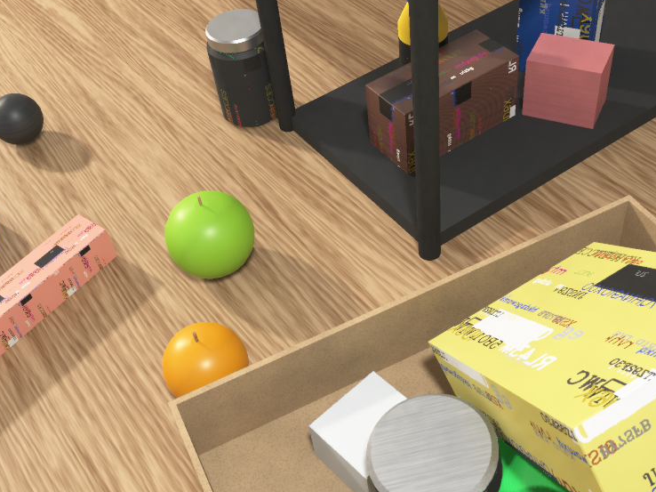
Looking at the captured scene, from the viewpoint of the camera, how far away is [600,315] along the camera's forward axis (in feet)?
1.643

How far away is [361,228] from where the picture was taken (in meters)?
0.790

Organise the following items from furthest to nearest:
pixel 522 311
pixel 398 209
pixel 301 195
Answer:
pixel 301 195 > pixel 398 209 > pixel 522 311

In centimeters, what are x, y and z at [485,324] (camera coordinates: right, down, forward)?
(10.9, 5.4, 57.6)

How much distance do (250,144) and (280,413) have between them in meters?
0.346

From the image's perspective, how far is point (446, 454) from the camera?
20.56 inches

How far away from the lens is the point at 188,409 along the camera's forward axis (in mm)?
594

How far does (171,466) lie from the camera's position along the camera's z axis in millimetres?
636

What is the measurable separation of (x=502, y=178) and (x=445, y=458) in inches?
13.66

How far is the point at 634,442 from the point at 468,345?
159mm

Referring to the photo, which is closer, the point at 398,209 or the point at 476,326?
the point at 476,326

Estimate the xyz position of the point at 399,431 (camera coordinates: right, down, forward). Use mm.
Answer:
(47, 121, 540)

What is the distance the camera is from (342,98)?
2.964ft

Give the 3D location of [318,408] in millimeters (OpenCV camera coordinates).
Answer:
(-7, 128, 654)

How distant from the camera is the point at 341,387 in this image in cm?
66.4

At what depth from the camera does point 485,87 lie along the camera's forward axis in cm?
79.9

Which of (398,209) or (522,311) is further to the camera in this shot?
(398,209)

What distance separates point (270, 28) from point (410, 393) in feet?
1.251

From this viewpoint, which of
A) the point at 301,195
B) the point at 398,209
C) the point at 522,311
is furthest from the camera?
the point at 301,195

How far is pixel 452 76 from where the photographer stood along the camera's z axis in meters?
0.788

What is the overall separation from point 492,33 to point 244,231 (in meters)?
0.417

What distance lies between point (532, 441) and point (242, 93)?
523mm
